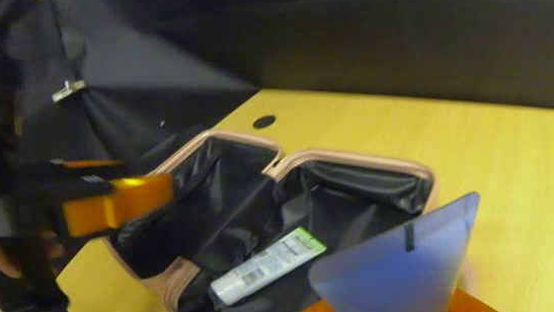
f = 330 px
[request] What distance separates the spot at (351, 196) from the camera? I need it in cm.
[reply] about 42.4 centimetres
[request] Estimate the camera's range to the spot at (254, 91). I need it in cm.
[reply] about 79.6 centimetres
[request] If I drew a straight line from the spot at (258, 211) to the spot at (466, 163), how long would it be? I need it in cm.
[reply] about 30.3 centimetres
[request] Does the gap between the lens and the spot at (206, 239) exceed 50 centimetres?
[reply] no
